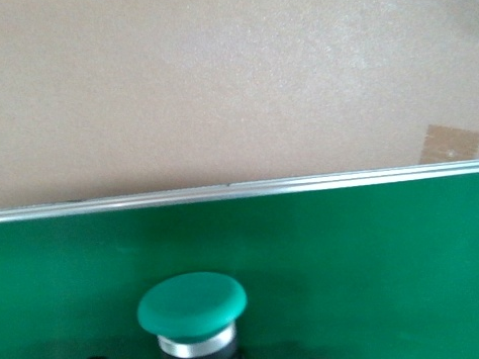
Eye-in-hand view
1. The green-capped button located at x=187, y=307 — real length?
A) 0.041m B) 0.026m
A) 0.041m
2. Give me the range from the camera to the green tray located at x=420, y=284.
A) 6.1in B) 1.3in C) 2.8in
A) 6.1in
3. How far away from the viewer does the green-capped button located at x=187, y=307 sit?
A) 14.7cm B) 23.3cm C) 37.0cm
A) 14.7cm
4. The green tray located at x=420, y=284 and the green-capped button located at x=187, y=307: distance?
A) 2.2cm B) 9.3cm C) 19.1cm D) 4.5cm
B) 9.3cm
